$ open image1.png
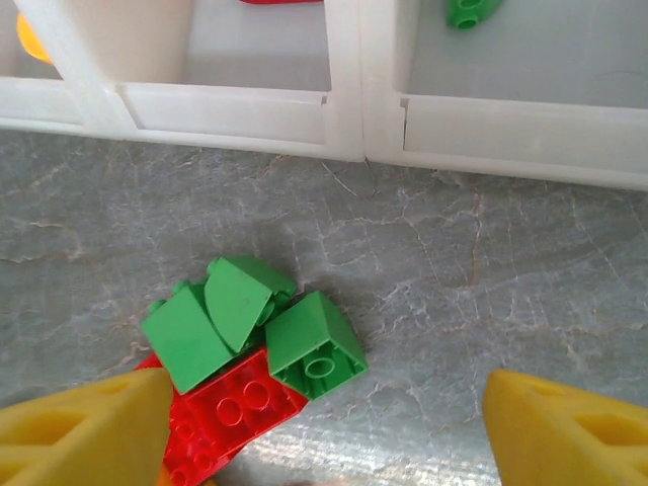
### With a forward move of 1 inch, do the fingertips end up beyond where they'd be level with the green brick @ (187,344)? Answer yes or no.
No

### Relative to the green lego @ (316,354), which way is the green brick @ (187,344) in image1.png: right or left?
Left

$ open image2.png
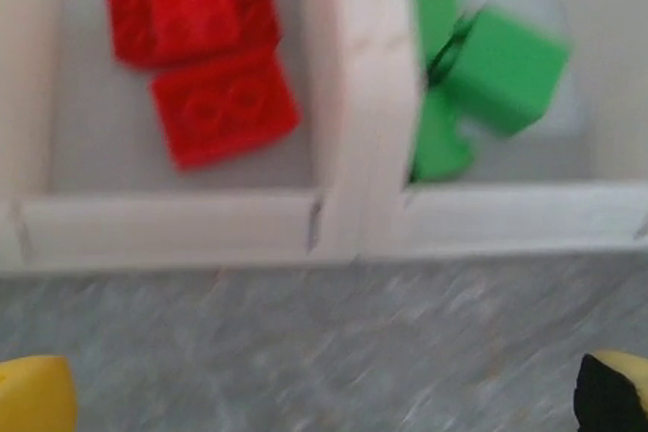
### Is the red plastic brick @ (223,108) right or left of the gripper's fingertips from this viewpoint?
Left

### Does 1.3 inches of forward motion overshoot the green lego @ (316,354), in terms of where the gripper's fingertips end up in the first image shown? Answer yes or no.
No

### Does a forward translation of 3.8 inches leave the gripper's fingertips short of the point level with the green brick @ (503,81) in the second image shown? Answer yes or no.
Yes

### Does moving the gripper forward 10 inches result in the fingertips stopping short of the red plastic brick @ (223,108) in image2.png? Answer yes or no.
No

